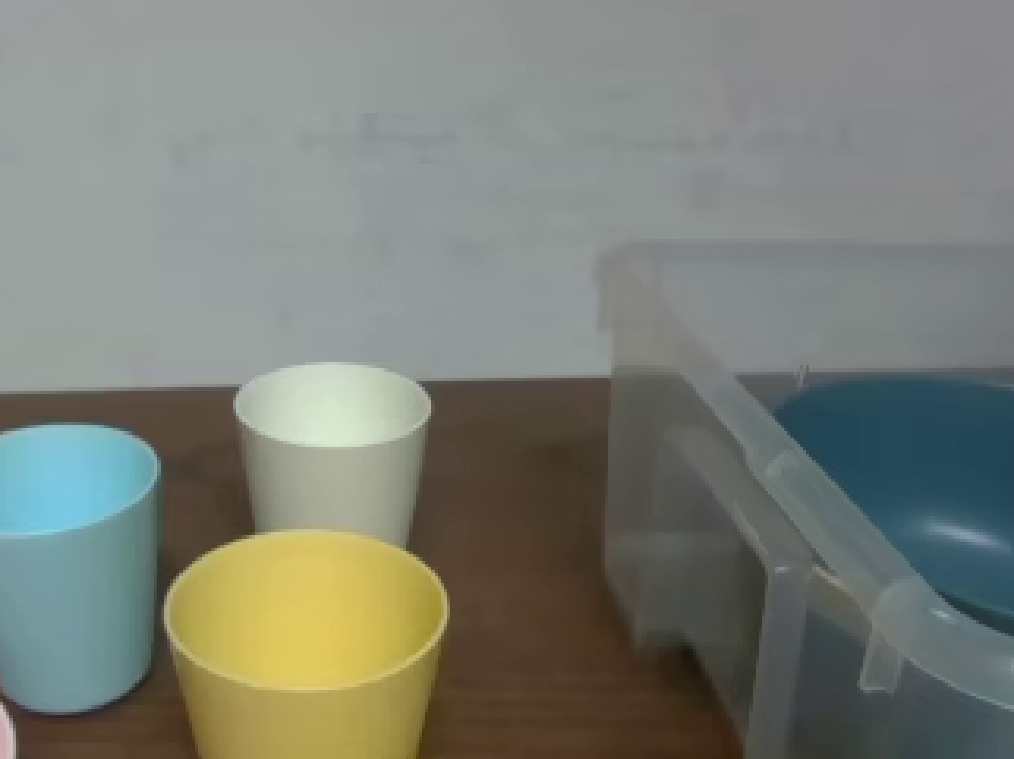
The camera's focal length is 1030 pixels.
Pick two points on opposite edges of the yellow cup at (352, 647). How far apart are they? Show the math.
Physical size ≈ 7.3 cm
Edge pixels: (185, 699), (444, 620)
Apparent size = √((444 − 185)² + (699 − 620)²) = 271 px
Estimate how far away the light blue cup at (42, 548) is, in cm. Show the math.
Physical size ≈ 9.9 cm
Edge pixels: (42, 426), (42, 710)
Apparent size = 710 − 426 = 284 px
Depth = focal length × physical size / apparent size = 1030 × 9.9 / 284 = 35.9 cm
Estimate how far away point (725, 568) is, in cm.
31.7
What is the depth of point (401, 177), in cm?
54.7
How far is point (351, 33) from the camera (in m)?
0.508
